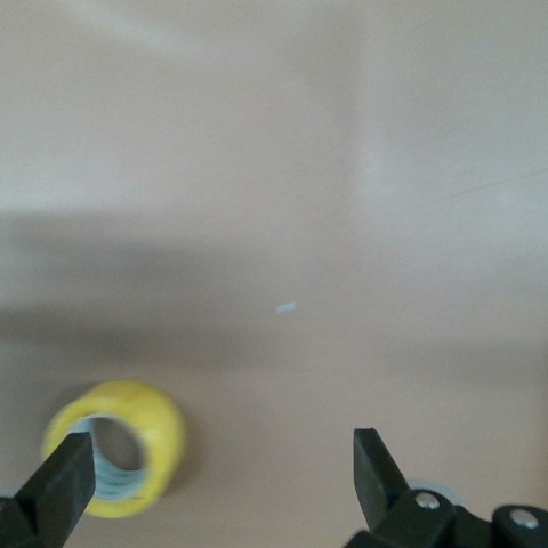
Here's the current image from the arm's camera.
> Is the tape located at (136,405) positioned to the left or right of the gripper in this frame?
a. left
b. right
a. left
> In gripper-forward terms, how far away is the tape located at (136,405) from the tips?
a. 7.0 in
b. 4.4 in
a. 7.0 in
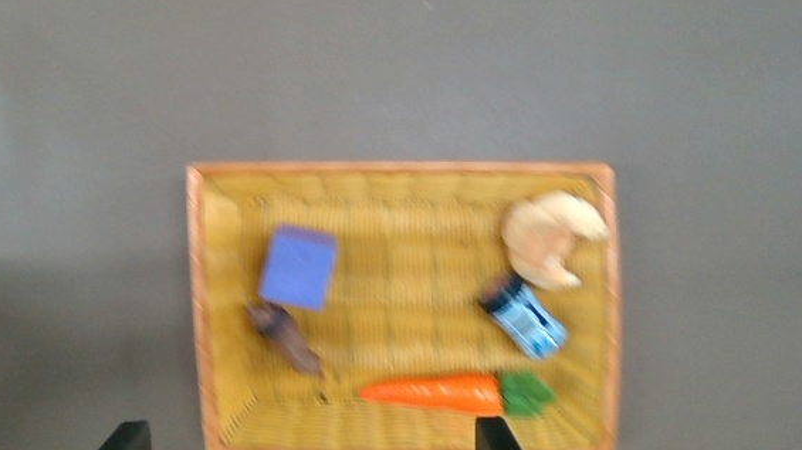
> Is the orange carrot located at (470,393) positioned to the left or right of the gripper in this frame?
a. right
b. left
a. right
> In gripper-forward terms, how far away is the yellow tray located at (413,225) from the tips?
a. 4.4 in
b. 8.4 in
c. 16.1 in
d. 30.8 in
c. 16.1 in
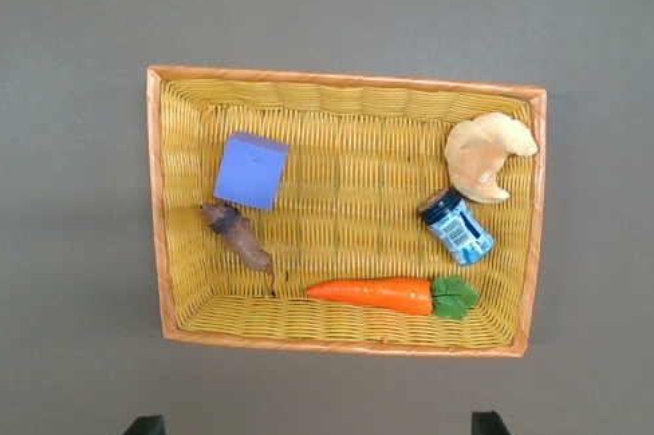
> Is the orange carrot located at (398,293) positioned to the left or right of the gripper in this frame?
a. right
b. left
a. right
> In gripper-forward terms, how far away is the yellow tray located at (366,137) from the tips?
a. 16.7 in
b. 10.0 in
a. 16.7 in
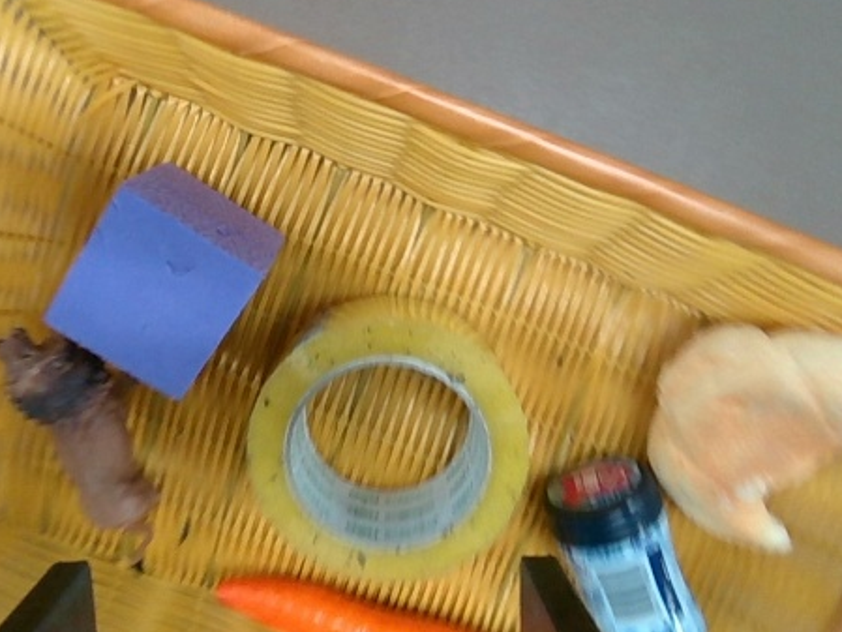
> Is the yellow tray located at (66,75) positioned to the left or right of the gripper in this frame?
a. left
b. right
a. left
> In gripper-forward terms, how far away is the yellow tray located at (66,75) from the tips?
a. 9.9 in
b. 5.6 in
b. 5.6 in
